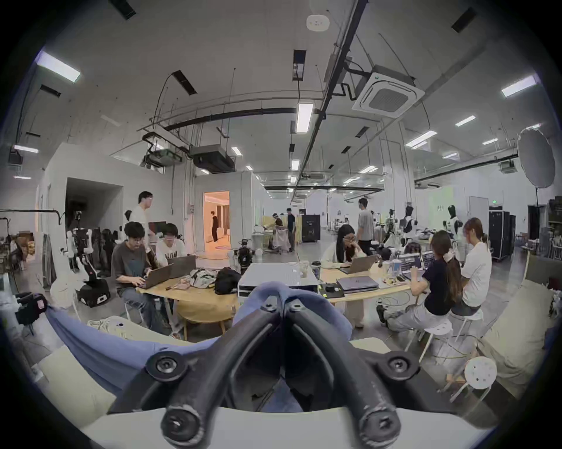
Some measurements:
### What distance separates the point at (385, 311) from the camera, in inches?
61.7 inches.

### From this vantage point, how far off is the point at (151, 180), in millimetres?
4358 millimetres.

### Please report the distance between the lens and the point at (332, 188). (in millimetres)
8047 millimetres.

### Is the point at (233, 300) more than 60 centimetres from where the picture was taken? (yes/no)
Yes.

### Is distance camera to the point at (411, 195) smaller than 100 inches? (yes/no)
No.

